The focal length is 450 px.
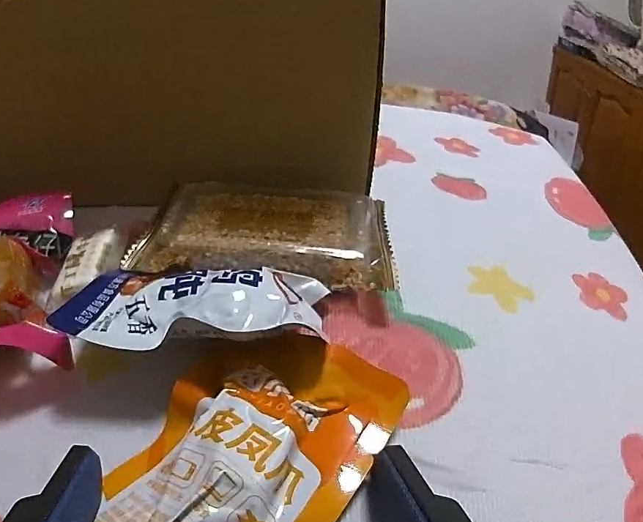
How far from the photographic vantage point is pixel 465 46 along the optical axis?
6.265 feet

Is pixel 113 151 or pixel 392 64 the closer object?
pixel 113 151

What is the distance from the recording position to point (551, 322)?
177 mm

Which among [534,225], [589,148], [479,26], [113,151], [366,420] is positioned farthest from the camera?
[479,26]

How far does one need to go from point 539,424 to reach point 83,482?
0.140 m

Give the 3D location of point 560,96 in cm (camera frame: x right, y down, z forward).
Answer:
(115.1, -80.8, 182.5)

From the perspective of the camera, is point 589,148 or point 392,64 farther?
point 392,64

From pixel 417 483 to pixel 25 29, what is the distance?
0.758 ft

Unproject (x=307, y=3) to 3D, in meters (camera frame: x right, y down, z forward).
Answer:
(0.000, -0.105, 0.162)

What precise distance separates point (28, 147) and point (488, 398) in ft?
0.792

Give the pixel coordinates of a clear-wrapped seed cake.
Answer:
[262,230]

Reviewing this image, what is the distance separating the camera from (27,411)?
0.120 meters

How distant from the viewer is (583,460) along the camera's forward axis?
0.125 meters

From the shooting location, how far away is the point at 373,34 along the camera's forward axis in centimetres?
17.0

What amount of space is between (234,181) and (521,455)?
170 millimetres

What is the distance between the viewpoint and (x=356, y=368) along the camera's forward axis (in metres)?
0.136

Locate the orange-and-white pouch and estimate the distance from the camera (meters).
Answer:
(218, 512), 0.091 meters

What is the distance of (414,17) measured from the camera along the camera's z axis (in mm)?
1837

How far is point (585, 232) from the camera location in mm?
247
